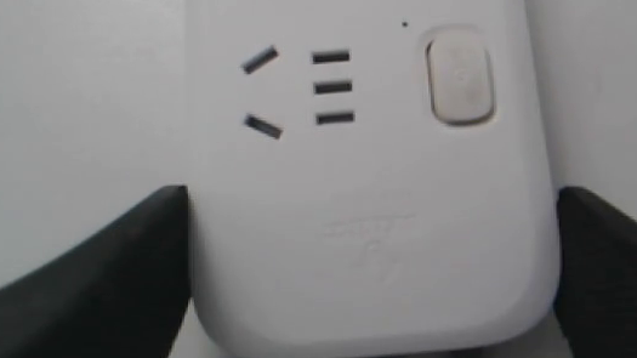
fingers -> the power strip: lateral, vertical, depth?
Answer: 0.1 inches to the left, then 1.0 inches up, then 0.0 inches back
